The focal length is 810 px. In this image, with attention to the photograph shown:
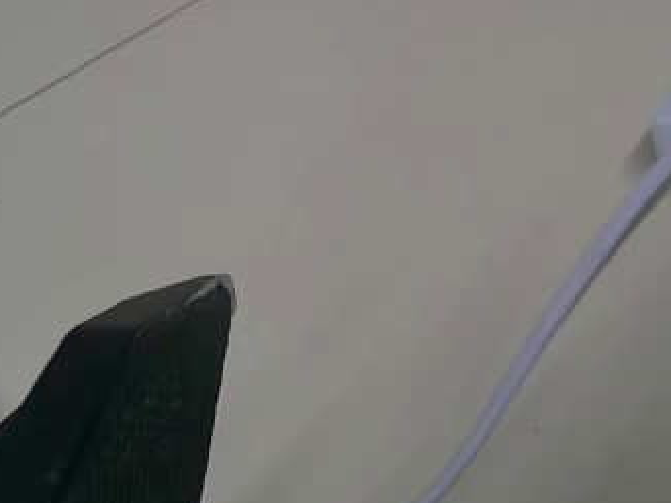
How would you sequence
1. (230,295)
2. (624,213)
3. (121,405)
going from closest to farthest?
(121,405)
(230,295)
(624,213)

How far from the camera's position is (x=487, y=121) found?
0.249 metres

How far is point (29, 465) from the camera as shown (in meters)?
0.066

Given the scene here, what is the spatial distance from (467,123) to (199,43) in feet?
0.369

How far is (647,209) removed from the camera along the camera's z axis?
215 mm

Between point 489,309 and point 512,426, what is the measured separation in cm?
3.5

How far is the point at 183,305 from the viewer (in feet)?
0.298

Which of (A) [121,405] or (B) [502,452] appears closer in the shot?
(A) [121,405]

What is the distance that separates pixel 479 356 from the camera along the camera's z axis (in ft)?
0.641

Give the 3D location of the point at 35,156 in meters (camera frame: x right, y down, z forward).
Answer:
(-0.099, -0.032, 0.283)

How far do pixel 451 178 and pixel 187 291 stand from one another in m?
0.150

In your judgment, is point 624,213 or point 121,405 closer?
point 121,405

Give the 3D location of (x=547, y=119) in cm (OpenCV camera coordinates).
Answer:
(6.6, -4.1, 24.4)

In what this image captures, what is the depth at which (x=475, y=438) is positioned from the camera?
0.587 ft

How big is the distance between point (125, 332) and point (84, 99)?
236mm

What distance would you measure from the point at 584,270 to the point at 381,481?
7.6cm

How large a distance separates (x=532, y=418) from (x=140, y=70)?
0.197 meters

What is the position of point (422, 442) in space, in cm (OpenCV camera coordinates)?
(2.0, 4.3, 18.3)

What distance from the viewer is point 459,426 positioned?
0.184 metres

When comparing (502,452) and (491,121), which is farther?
(491,121)

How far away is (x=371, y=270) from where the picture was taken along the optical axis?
222 mm

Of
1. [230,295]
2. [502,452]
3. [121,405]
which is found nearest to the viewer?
[121,405]

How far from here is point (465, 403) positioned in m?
0.187
